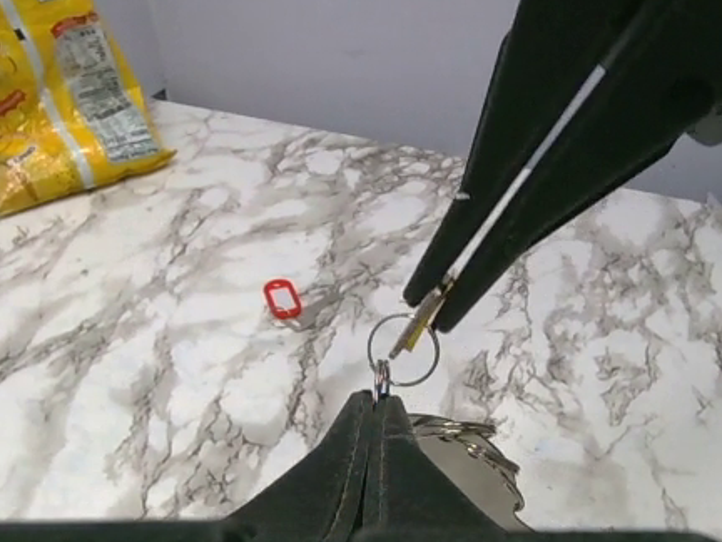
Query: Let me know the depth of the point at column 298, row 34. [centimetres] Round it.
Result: Approximately 76 centimetres.
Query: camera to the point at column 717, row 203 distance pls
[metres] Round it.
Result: Approximately 0.67 metres.
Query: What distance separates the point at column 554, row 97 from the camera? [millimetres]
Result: Approximately 120 millimetres.
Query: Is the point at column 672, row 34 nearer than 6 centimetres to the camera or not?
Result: No.
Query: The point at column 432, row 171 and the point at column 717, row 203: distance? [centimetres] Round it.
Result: Approximately 31 centimetres.
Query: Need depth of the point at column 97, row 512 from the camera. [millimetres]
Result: Approximately 347 millimetres.
